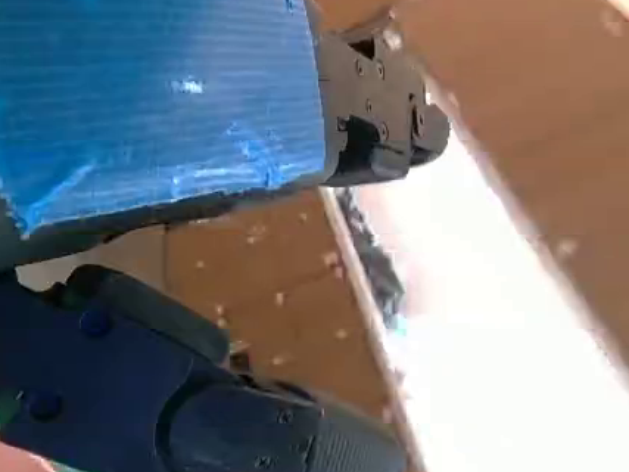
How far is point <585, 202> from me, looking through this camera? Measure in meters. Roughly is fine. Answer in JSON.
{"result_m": 2.08}
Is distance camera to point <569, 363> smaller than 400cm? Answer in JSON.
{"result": true}
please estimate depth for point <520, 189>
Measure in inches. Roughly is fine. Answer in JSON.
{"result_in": 89}
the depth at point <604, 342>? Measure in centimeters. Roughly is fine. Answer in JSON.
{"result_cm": 173}
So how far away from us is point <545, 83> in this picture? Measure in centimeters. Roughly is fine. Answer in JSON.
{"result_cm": 257}
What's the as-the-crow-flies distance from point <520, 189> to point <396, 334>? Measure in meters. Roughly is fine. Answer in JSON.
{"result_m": 0.74}
